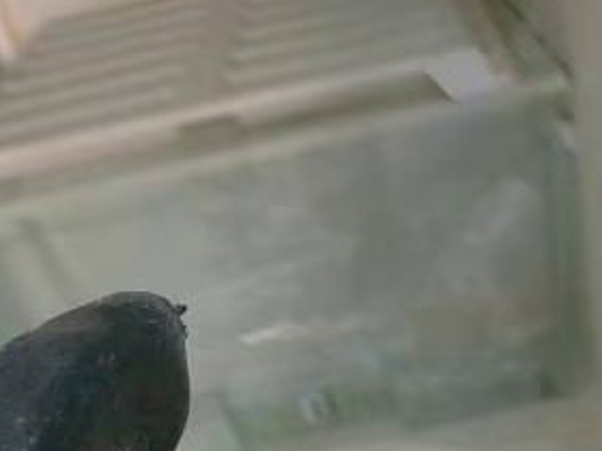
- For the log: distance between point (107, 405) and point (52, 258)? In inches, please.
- 17.4 inches.
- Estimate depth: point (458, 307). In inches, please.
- 20.7 inches.
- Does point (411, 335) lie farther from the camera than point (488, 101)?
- Yes.
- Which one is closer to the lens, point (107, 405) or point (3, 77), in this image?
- Point (107, 405).
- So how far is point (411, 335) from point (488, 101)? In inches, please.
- 6.4 inches.
